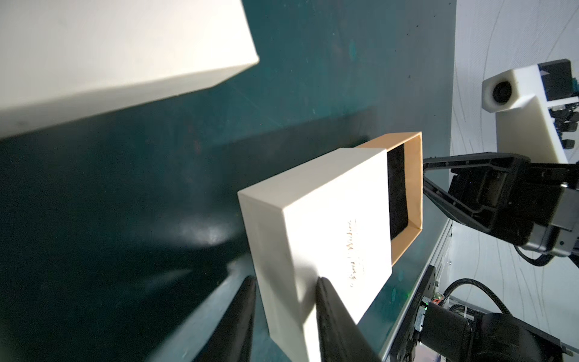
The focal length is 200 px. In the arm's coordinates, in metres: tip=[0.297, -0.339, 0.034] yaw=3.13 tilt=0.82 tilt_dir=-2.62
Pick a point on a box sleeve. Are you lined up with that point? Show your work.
Box sleeve: at (329, 219)
Spot straight below the gripper: (287, 289)
Gap right in the image ≈ 0.016 m
Gap up in the image ≈ 0.030 m
Image right, in the arm's axes = (cos(yaw), sin(yaw)) = (cos(3.13), sin(3.13)) = (-1.000, 0.012)
Image up, in the arm's axes = (-sin(yaw), cos(yaw)) = (-0.012, -1.000)
Move = gap right · image right + gap up · image up = 0.016 · (-1.000, 0.012) + 0.030 · (-0.012, -1.000) = (-0.016, -0.030) m
Goal = tip + move = (0.297, -0.339) + (-0.016, -0.030) = (0.281, -0.369) m
Distance to move = √((-0.016)² + (-0.030)²) = 0.034 m
Lined up (within 0.02 m)? 0.034 ≥ 0.02, so no
